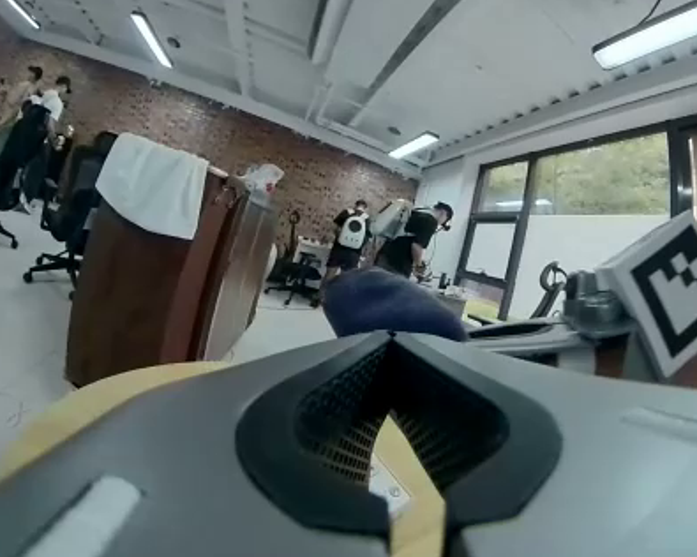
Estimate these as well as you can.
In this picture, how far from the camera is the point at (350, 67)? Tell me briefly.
2.0 m or so.

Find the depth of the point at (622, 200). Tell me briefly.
Its depth is about 1.6 m.

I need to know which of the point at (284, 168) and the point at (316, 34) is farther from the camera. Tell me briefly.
The point at (284, 168) is more distant.

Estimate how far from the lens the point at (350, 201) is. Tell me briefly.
Looks like 4.3 m.

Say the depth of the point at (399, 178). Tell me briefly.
About 4.4 m from the camera.

